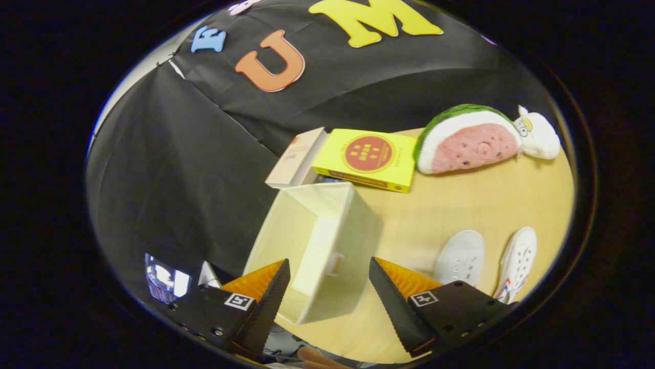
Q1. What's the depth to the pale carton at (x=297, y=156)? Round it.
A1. 0.49 metres.

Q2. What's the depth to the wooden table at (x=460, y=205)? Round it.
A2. 0.27 metres.

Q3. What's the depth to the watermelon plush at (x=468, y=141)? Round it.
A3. 0.23 metres.

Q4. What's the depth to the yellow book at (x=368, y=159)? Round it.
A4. 0.38 metres.

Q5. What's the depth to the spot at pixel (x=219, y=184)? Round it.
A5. 0.72 metres.

